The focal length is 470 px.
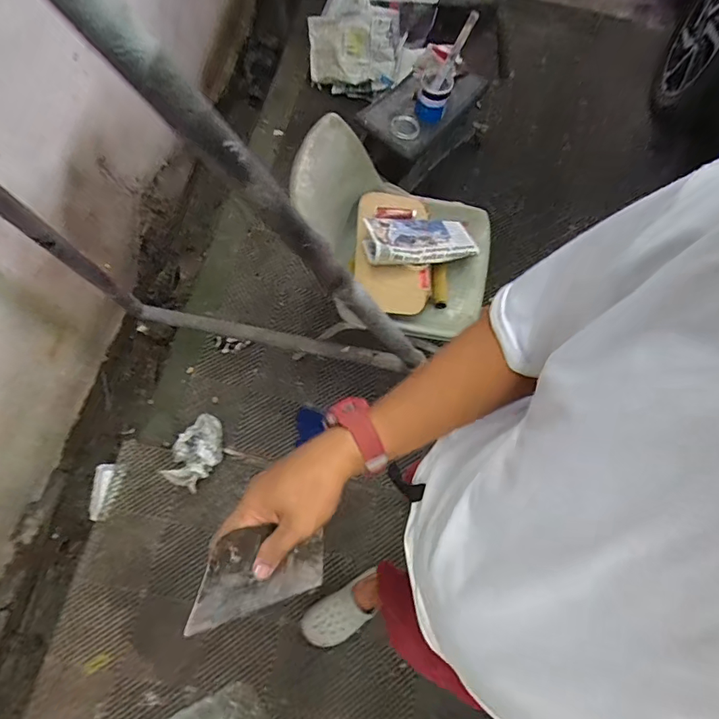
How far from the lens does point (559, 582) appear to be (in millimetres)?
289

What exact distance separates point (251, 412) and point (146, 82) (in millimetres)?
1190

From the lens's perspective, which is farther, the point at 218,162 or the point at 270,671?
the point at 270,671

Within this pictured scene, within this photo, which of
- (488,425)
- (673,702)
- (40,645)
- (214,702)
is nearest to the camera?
(673,702)

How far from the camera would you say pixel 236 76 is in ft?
6.933

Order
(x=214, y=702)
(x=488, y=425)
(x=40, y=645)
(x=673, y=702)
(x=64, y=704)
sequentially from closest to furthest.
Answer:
(x=673, y=702)
(x=214, y=702)
(x=488, y=425)
(x=64, y=704)
(x=40, y=645)

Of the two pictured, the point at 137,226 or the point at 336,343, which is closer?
the point at 336,343

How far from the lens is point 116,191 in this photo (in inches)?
55.88

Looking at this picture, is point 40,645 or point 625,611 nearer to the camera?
point 625,611

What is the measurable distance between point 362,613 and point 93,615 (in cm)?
75.7

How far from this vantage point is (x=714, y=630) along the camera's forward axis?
204mm

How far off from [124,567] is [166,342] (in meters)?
0.813

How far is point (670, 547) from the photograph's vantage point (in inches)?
8.68

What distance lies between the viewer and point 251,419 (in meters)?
1.529

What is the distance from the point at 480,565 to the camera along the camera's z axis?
1.233 feet

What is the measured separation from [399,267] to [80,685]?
4.660 feet

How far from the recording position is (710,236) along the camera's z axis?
0.222 m

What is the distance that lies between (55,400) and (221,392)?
47.0cm

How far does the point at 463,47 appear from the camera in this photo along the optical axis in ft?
5.282

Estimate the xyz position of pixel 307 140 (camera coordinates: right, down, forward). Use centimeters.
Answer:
(-12.7, -52.9, 112.5)

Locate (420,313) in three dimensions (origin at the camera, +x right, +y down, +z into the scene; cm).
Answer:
(16.6, -12.5, 126.8)

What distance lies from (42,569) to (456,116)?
2.000m

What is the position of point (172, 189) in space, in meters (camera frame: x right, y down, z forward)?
(-0.702, -0.635, 1.743)
